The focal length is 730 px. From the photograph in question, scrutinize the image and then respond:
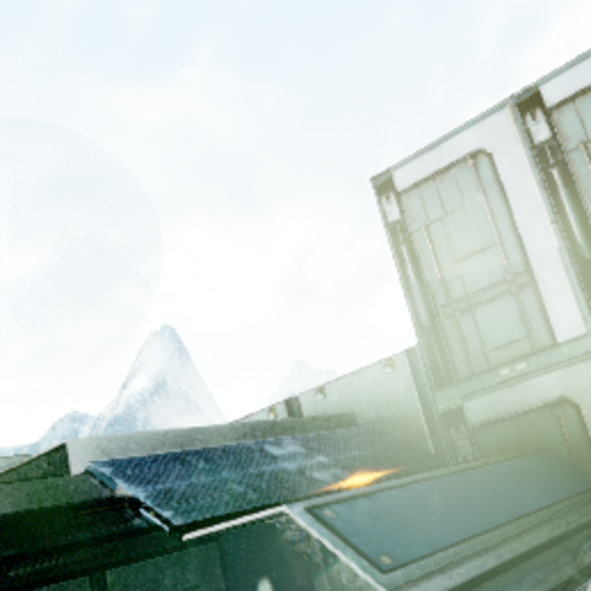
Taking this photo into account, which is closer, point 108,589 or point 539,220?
point 539,220

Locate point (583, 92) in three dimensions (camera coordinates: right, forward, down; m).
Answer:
(2.69, 6.56, -1.88)

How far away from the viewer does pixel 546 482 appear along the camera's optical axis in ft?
18.9

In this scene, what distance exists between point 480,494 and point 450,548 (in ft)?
3.29

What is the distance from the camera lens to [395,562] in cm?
383

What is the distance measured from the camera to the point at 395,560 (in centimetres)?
385

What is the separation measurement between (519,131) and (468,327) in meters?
1.98

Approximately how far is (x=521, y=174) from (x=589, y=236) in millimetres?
916

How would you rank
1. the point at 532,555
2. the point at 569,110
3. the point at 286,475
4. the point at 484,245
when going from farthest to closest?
1. the point at 484,245
2. the point at 569,110
3. the point at 286,475
4. the point at 532,555

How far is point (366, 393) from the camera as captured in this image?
26.0 ft

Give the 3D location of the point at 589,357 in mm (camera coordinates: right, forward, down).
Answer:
(2657, 6314, 551)

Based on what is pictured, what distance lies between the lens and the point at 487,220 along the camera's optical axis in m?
7.13

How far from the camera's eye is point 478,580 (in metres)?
3.92

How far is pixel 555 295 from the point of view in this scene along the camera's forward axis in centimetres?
657

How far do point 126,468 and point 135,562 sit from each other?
3.60 m

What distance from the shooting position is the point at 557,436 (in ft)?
21.3

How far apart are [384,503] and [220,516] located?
117cm

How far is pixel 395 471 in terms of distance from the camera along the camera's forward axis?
654 cm

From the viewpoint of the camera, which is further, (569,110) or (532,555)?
(569,110)

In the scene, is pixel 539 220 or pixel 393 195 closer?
pixel 539 220

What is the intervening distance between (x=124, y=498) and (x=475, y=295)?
4.11 meters

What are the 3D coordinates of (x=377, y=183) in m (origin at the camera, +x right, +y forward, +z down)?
(0.95, 8.07, -1.24)

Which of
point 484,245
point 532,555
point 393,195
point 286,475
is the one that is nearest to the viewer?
point 532,555
